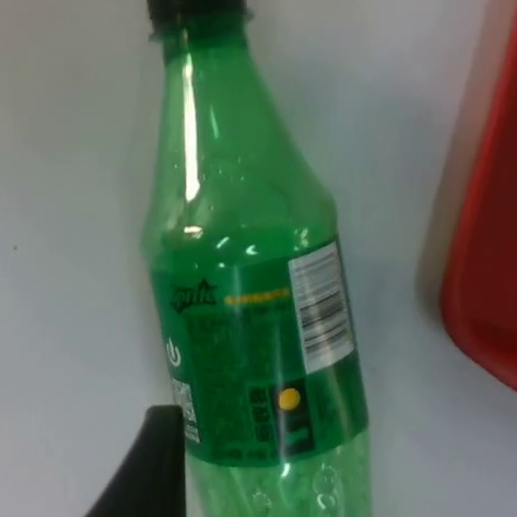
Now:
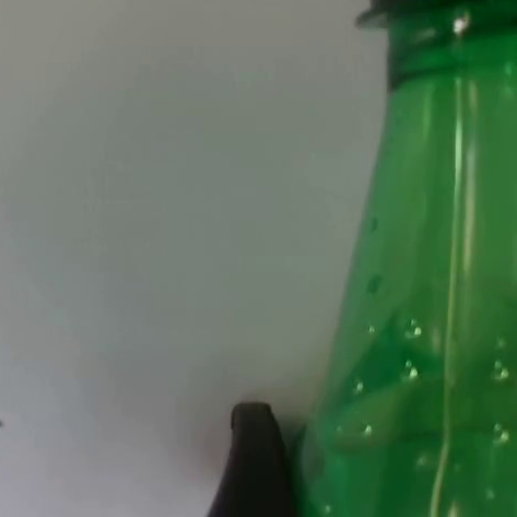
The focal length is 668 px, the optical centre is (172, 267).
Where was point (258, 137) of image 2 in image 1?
[145, 91]
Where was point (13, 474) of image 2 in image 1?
[29, 267]
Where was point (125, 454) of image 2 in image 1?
[86, 254]
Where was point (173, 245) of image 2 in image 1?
[106, 145]
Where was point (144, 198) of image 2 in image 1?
[92, 121]
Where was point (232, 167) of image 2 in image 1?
[133, 106]
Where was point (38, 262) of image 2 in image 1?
[40, 154]
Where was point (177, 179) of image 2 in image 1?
[107, 112]
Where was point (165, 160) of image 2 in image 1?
[101, 102]
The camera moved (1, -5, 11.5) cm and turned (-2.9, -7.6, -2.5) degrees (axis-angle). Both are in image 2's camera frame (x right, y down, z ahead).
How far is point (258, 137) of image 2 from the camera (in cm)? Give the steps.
In image 1: (145, 91)
Lens distortion: small
Corrected for the turn = (145, 91) rotated by (2.9, 7.6, 2.5) degrees = (243, 54)
Shift in y = 54 - 137 = -83 px
Pixels from centre = 54 - 267 = -213 px
Depth = (focal length × move down - pixels from centre × move ahead) / shift = (668 × (-5) - (-213) × 11.5) / (-83) = (-3340 - (-2449.5)) / (-83) = -890.5 / (-83) = 10.7 cm
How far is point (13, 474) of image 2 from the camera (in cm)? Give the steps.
In image 1: (29, 267)
Lens distortion: small
Corrected for the turn = (29, 267) rotated by (2.9, 7.6, 2.5) degrees = (120, 229)
Shift in y = 229 - 474 = -245 px
Pixels from centre = 229 - 267 = -38 px
Depth = (focal length × move down - pixels from centre × move ahead) / shift = (668 × (-5) - (-38) × 11.5) / (-245) = (-3340 - (-437)) / (-245) = -2903 / (-245) = 11.8 cm
